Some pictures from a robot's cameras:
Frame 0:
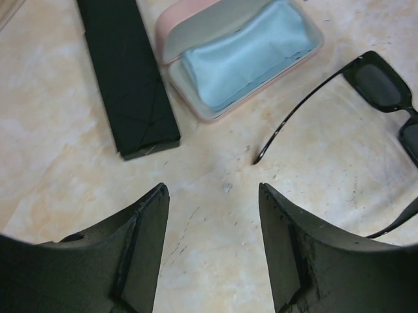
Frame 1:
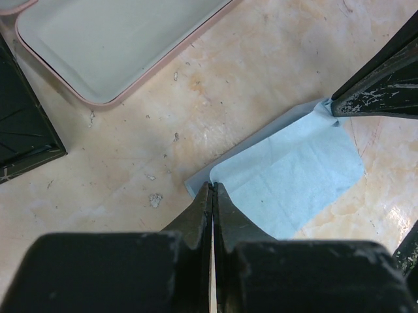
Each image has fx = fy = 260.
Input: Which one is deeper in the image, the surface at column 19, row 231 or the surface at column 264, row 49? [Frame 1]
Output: the surface at column 264, row 49
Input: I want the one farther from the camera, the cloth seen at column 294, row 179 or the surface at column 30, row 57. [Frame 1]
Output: the cloth seen at column 294, row 179
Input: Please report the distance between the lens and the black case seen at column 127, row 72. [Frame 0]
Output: 209 millimetres
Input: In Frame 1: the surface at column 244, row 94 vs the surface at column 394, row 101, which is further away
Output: the surface at column 244, row 94
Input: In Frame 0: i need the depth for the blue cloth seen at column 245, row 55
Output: 261 millimetres
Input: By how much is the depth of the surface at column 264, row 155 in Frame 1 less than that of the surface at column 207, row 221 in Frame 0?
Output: 61 millimetres
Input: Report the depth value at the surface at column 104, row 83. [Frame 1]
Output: 159 millimetres
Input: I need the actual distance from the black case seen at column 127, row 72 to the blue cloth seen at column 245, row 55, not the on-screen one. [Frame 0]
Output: 121 millimetres
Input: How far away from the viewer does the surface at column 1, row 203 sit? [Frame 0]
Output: 215 millimetres
